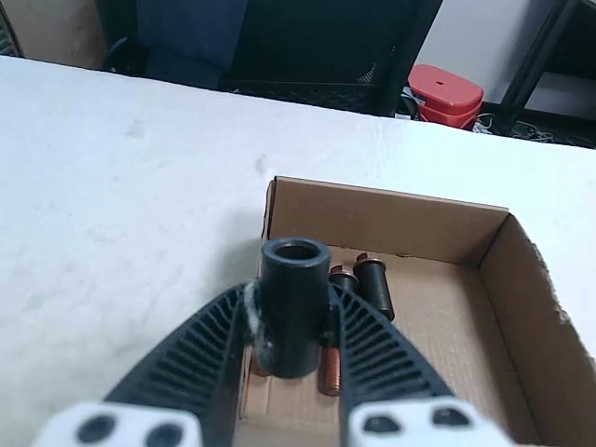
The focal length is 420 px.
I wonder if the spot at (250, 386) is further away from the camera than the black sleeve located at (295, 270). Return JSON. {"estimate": true}
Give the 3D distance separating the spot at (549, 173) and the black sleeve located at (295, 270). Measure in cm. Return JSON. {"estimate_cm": 40.0}
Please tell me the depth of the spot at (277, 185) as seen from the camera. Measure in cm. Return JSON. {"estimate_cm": 25.9}
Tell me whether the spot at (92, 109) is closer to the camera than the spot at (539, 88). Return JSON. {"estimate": true}
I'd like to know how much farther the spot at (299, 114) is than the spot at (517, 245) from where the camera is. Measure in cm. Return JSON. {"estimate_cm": 17.0}
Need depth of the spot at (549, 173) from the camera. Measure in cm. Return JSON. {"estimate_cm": 42.2}
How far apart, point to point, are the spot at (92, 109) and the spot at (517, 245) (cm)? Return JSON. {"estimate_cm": 36.5}
